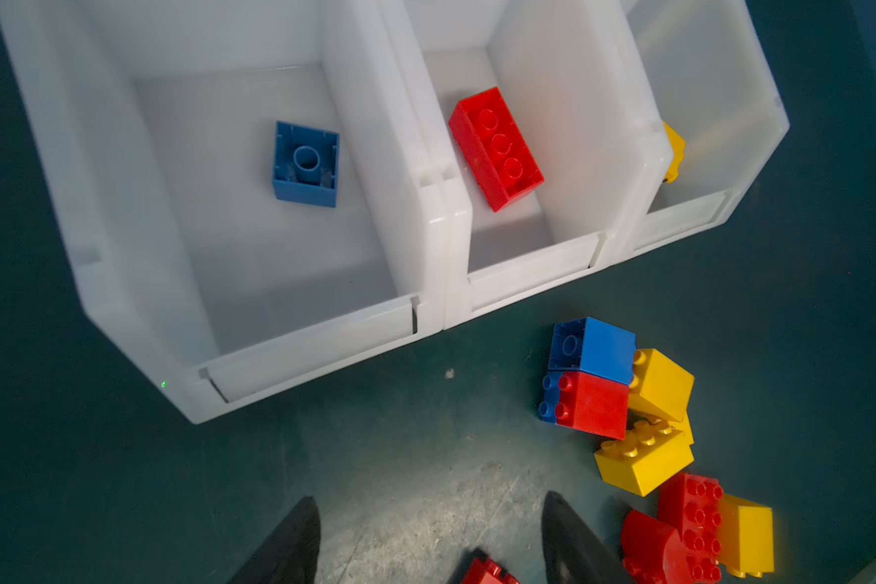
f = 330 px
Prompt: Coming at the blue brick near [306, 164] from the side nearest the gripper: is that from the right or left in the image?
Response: right

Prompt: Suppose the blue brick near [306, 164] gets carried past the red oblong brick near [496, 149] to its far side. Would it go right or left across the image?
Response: right

